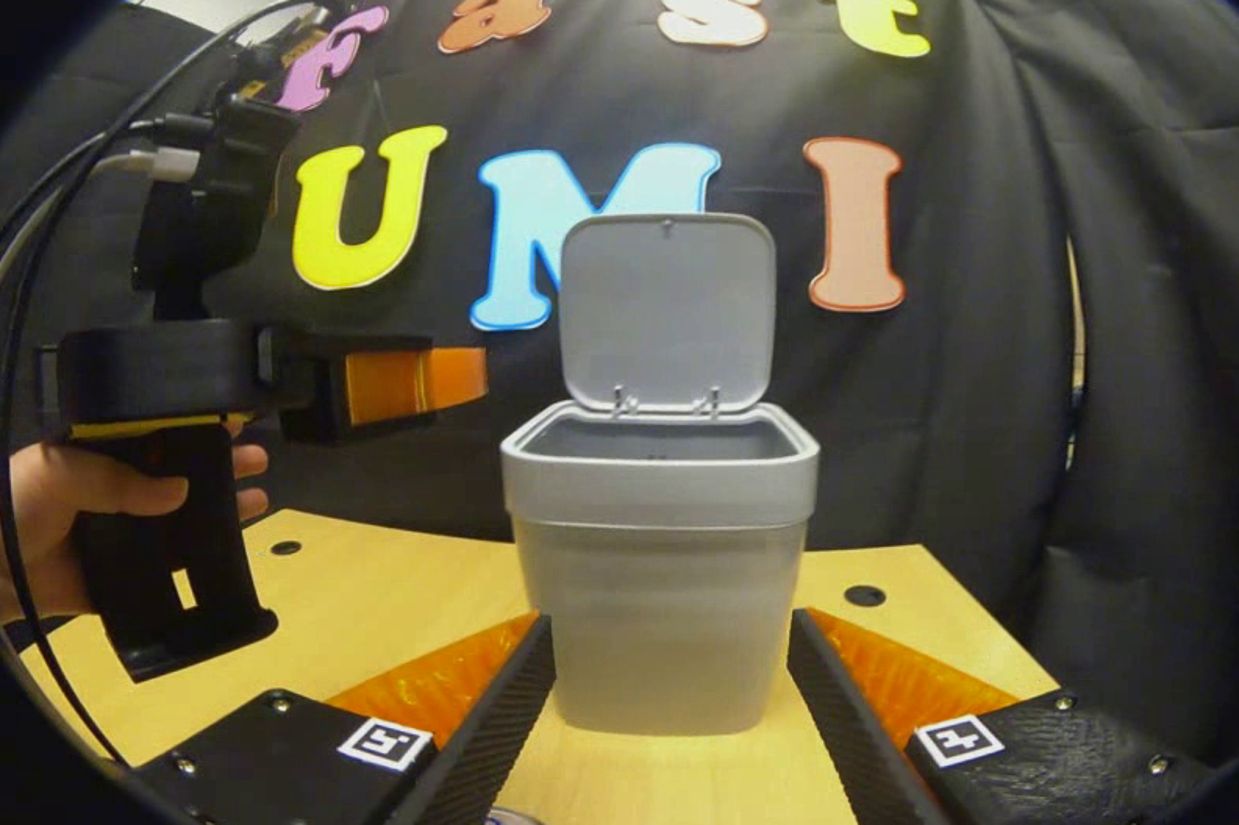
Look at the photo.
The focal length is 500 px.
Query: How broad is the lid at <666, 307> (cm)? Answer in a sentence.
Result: Side to side, the width of the lid at <666, 307> is about 19.2 centimeters.
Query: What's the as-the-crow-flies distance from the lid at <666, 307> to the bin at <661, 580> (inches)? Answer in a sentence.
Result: The estimated distance from the bin at <661, 580> to the lid at <666, 307> is 10.3 inches.
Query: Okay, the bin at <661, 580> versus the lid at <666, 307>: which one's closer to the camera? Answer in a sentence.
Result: Between the bin at <661, 580> and the lid at <666, 307>, the one more in the foreground is the bin.
